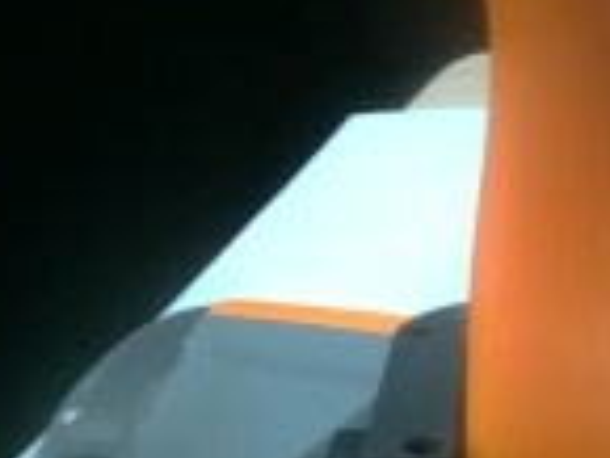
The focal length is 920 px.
Camera-to-spot at [204, 451] range? No need to be exact.
40 cm.

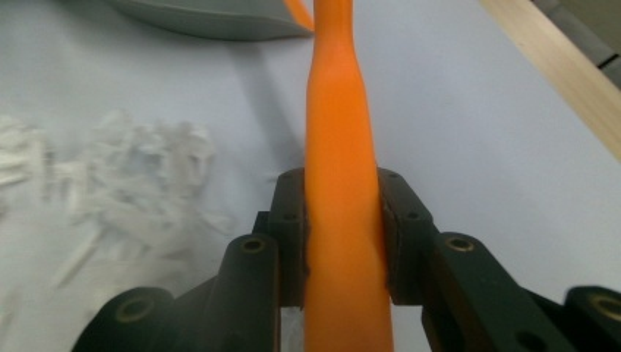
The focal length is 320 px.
Camera-to-spot at [472, 43] range? No need to be exact.
24 cm.

